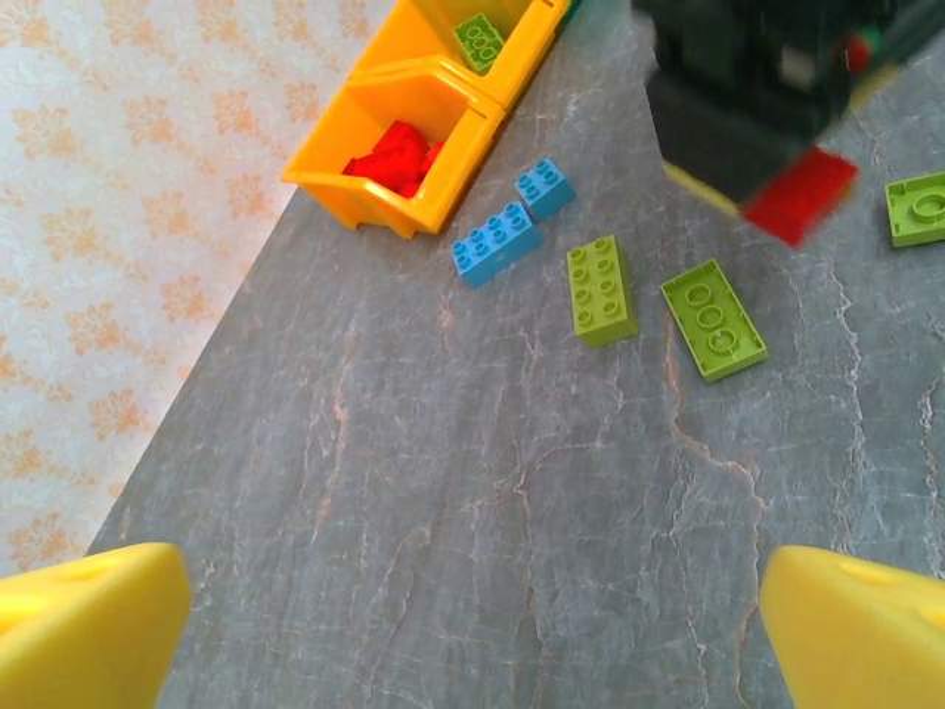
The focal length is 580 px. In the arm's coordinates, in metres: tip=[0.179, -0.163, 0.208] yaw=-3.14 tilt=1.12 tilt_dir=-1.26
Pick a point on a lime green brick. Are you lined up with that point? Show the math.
Lime green brick: at (724, 340)
Going straight down, the gripper lands at: (743, 666)
Offset right in the picture ≈ 0.028 m (as if seen from straight overhead; perspective puts the point's pixel left of the landing spot)
Offset up in the picture ≈ 0.146 m
Picture right, in the arm's axes = (cos(yaw), sin(yaw)) = (cos(-3.14), sin(-3.14)) = (-1.000, -0.002)
Picture up, in the arm's axes = (-sin(yaw), cos(yaw)) = (0.002, -1.000)
Move = offset right * picture right + offset up * picture up = 0.028 * (-1.000, -0.002) + 0.146 * (0.002, -1.000) = (-0.028, -0.146) m
New position = tip + move = (0.179, -0.163) + (-0.028, -0.146) = (0.151, -0.309) m
Length of the move = sqrt((-0.028)^2 + (-0.146)^2) = 0.149 m
Lined up (within 0.02 m)? 0.149 >= 0.02, so no
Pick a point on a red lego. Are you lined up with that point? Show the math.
Red lego: at (805, 192)
Going straight down, the gripper lands at: (743, 666)
Offset right in the picture ≈ 0.076 m
Offset up in the picture ≈ 0.143 m
Picture right, in the arm's axes = (cos(yaw), sin(yaw)) = (cos(-3.14), sin(-3.14)) = (-1.000, -0.002)
Picture up, in the arm's axes = (-sin(yaw), cos(yaw)) = (0.002, -1.000)
Move = offset right * picture right + offset up * picture up = 0.076 * (-1.000, -0.002) + 0.143 * (0.002, -1.000) = (-0.076, -0.143) m
New position = tip + move = (0.179, -0.163) + (-0.076, -0.143) = (0.103, -0.306) m
Length of the move = sqrt((-0.076)^2 + (-0.143)^2) = 0.162 m
Lined up (within 0.02 m)? 0.162 >= 0.02, so no
